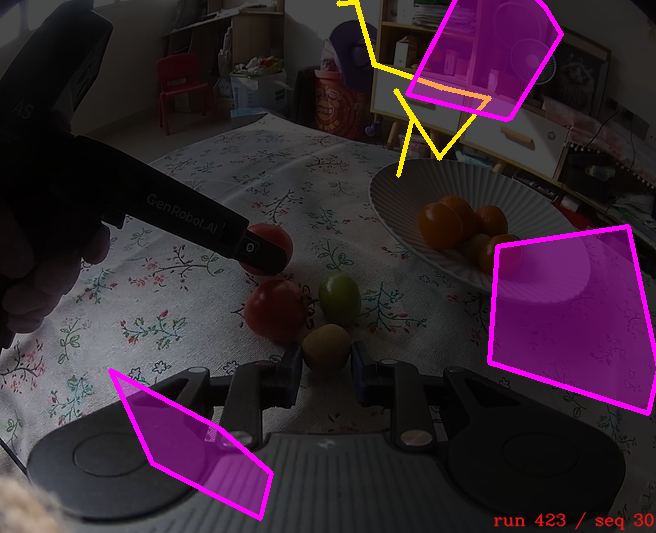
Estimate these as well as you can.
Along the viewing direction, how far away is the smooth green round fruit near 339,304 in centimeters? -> 17.9 centimeters.
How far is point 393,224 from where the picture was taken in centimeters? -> 20.8 centimeters.
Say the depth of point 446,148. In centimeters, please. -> 107.6 centimeters.
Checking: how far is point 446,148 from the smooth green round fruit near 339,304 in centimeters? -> 114.8 centimeters.
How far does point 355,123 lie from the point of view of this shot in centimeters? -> 127.5 centimeters.
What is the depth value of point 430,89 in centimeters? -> 89.9 centimeters.
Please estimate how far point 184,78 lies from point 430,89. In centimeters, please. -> 156.4 centimeters.
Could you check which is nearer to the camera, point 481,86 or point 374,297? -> Point 374,297.
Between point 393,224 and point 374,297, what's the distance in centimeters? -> 5.3 centimeters.
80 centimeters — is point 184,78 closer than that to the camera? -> No.
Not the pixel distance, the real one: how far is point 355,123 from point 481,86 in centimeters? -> 62.0 centimeters.
